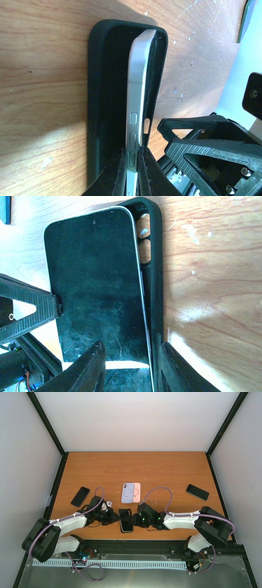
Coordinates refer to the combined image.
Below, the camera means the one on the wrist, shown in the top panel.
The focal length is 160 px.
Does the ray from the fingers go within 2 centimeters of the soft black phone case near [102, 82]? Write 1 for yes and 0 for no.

0

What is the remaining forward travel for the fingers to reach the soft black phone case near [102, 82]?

approx. 0.9 inches

